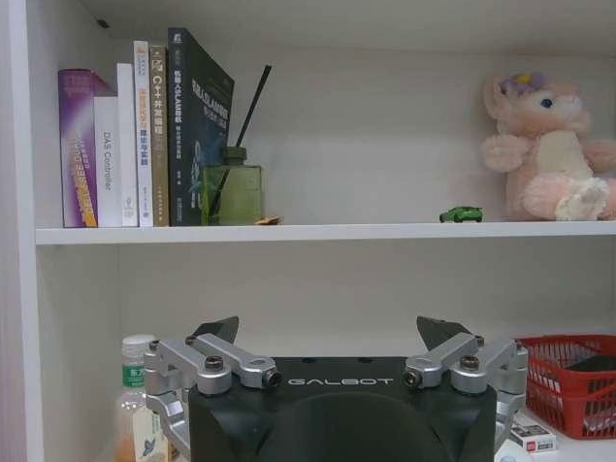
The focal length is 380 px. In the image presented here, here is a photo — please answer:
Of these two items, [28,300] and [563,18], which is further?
[563,18]

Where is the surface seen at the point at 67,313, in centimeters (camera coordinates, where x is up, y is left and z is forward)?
(-10.9, 31.5, 49.4)

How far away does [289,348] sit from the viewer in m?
0.706

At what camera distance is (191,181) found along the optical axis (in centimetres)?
51.5

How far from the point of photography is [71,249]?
0.509 metres

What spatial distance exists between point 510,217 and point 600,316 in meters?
0.314

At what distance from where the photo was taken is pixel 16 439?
67.4cm

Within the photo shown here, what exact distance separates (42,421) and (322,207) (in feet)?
1.657

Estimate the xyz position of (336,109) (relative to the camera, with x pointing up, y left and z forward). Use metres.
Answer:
(0.224, -0.052, 0.703)

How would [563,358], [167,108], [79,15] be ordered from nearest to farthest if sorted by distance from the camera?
[167,108], [79,15], [563,358]

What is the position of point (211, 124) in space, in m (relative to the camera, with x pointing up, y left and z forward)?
(0.167, 0.151, 0.602)

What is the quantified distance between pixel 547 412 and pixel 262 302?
0.524m

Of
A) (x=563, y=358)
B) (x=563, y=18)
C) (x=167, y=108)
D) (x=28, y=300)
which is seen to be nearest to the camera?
(x=28, y=300)

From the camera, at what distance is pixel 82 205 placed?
0.493m

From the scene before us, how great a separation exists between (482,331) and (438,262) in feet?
0.544

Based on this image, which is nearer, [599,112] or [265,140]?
[265,140]

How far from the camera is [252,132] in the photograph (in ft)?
2.267

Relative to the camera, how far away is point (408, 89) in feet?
2.346

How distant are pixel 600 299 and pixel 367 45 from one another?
2.255 feet

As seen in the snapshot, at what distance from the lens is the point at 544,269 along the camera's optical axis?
753 mm

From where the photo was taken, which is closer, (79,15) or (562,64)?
(79,15)

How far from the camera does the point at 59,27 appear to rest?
19.44 inches

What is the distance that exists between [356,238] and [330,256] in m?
0.244
